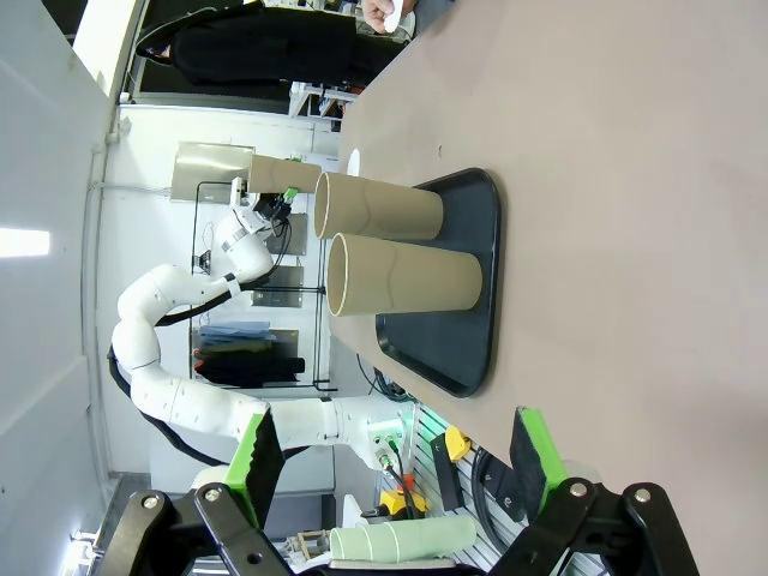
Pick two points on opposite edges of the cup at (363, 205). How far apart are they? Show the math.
Actual size: about 16.4 cm
Endpoints: (316, 205), (442, 207)
Apparent size = sqrt((442 - 316)^2 + (207 - 205)^2) = 126 px
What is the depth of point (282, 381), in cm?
405.8
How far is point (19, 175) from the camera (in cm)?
200.2
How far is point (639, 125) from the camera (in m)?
0.274
